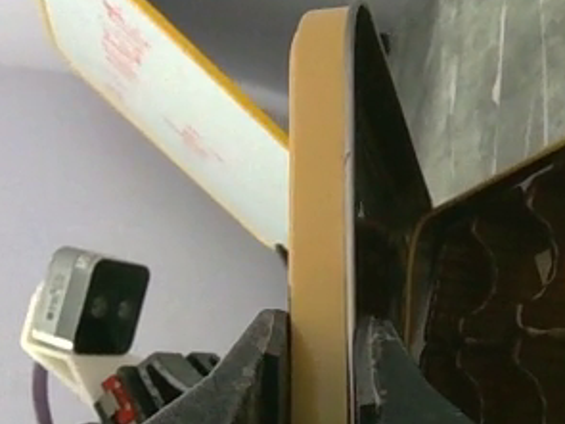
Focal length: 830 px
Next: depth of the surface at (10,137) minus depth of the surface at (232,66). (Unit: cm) ~11.6 centimetres.
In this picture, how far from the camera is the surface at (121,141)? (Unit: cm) ~86.8 centimetres.
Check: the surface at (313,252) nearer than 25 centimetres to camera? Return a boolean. True
